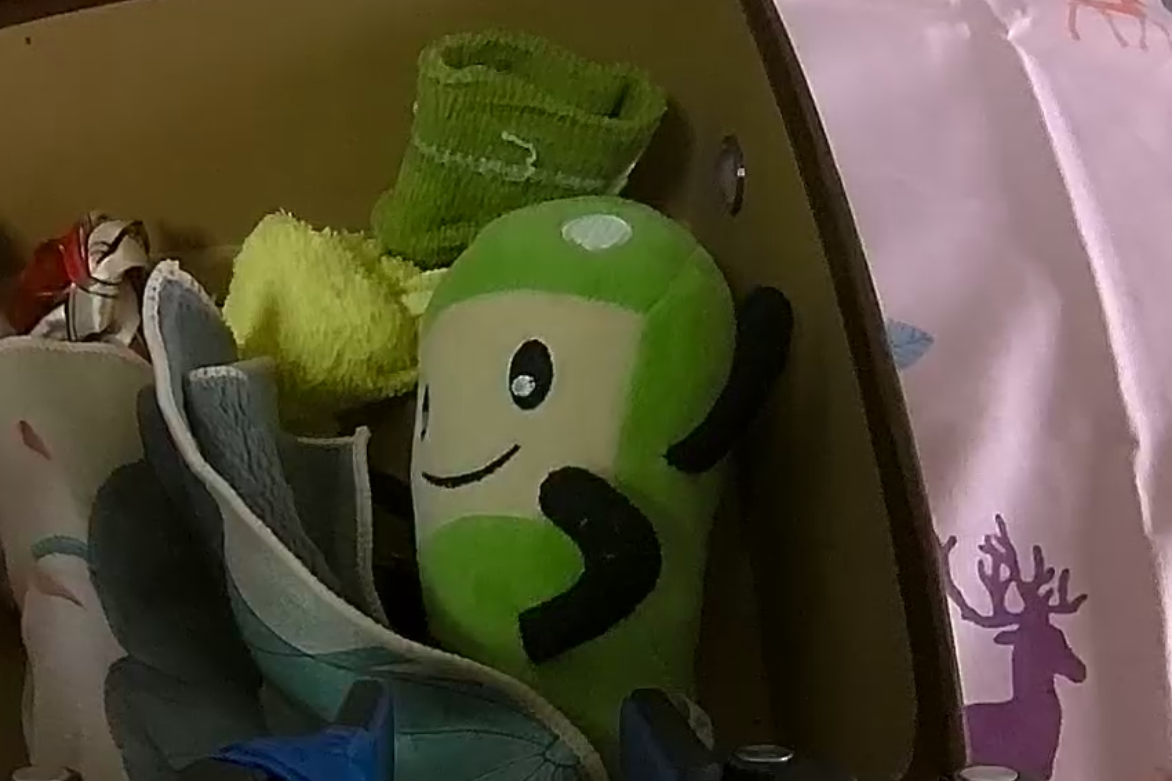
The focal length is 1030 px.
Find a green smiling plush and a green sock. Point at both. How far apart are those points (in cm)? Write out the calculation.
Green smiling plush: at (590, 371), depth ≈ 21.0 cm
Green sock: at (514, 122), depth ≈ 24.8 cm
Offset in the image plane ≈ 6.8 cm
Depth offset = 24.8 − 21.0 = 3.8 cm
Distance = √(offset in the image plane² + depth offset²) = √(6.8² + 3.8²) = 7.8 cm
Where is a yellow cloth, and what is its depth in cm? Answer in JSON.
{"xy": [323, 302], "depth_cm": 25.7}
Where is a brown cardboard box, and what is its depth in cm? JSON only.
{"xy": [208, 90], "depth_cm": 26.5}
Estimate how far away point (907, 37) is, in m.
0.368
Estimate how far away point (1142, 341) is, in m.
0.302
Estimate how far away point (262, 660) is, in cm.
20.8
